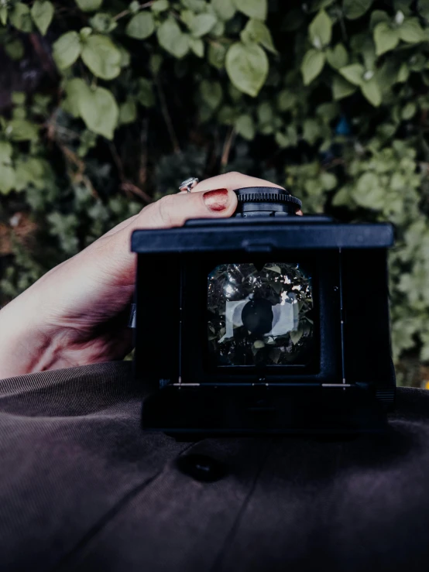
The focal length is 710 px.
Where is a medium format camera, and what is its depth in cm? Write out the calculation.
Location: (264, 322)
Edges: (136, 317), (387, 327)
Size in pixels = √((387 − 136)² + (327 − 317)²) = 251 px
Real size ≈ 10.1 cm
Depth = focal length × real size / size in pixels = 710 × 10.1 / 251 = 28.6 cm
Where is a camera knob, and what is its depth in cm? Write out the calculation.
Location: (265, 202)
Edges: (238, 200), (301, 203)
Size in pixels = √((301 − 238)² + (203 − 200)²) = 63 px
Real size ≈ 2.7 cm
Depth = focal length × real size / size in pixels = 710 × 2.7 / 63 = 30.4 cm
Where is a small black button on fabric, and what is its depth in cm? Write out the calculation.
Location: (201, 467)
Edges: (177, 461), (225, 473)
Size in pixels = √((225 − 177)² + (473 − 461)²) = 49 px
Real size ≈ 1.7 cm
Depth = focal length × real size / size in pixels = 710 × 1.7 / 49 = 24.6 cm
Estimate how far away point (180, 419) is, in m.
0.249
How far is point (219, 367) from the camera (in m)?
0.290
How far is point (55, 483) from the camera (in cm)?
22.4
